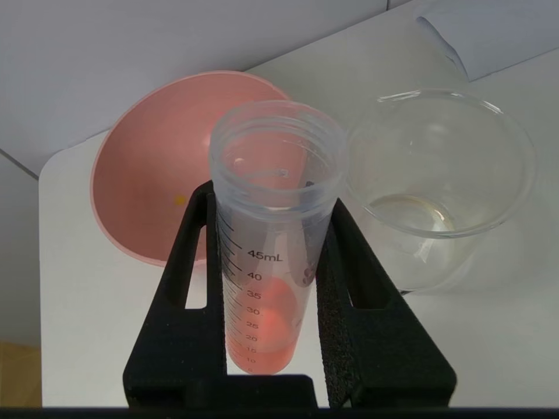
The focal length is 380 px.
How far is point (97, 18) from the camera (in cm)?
29.0
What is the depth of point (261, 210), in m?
0.091
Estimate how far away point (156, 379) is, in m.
0.065
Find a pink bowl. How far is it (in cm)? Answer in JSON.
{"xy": [151, 167], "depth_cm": 30.4}
